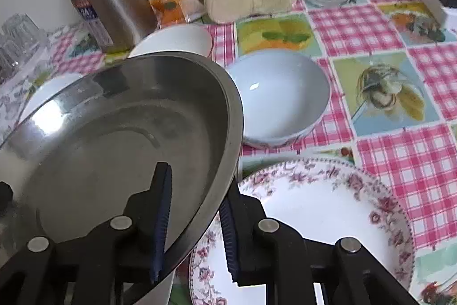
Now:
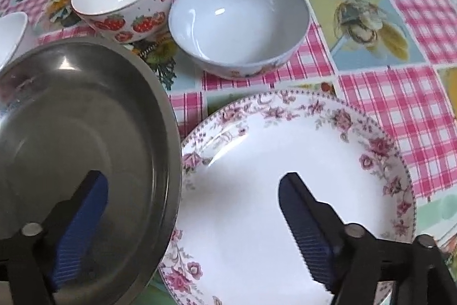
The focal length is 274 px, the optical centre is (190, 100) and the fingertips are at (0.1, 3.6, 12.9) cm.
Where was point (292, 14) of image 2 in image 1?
[316, 90]
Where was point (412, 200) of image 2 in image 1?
[412, 250]
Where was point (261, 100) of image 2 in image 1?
[286, 167]
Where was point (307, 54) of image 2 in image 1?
[331, 122]
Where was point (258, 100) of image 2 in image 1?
[284, 167]
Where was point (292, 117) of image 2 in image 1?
[312, 180]
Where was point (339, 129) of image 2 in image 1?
[353, 189]
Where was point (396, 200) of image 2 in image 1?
[399, 250]
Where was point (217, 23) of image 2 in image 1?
[252, 97]
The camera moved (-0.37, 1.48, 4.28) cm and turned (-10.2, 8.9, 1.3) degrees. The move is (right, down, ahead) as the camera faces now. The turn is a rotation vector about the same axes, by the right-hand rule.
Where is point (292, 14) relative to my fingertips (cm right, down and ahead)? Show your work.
Match in image 1: (316, 90)
Lens distortion: too large to triangulate
Depth by eye ≈ 21.4 cm
Right of the camera ≈ 8.7 cm
Down from the camera ≈ -7.3 cm
Offset = (right, down, depth) − fingertips = (8.7, -7.3, 21.4) − (0.1, 3.6, 12.9) = (8.6, -10.9, 8.5) cm
Between the fingers? no
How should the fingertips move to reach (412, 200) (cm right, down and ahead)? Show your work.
Match in image 1: (412, 250)
Lens distortion: too large to triangulate
Depth by eye ≈ 12.8 cm
Right of the camera ≈ 14.8 cm
Down from the camera ≈ 6.7 cm
Offset = (right, down, depth) − fingertips = (14.8, 6.7, 12.8) − (0.1, 3.6, 12.9) = (14.7, 3.1, -0.1) cm
Between the fingers? no
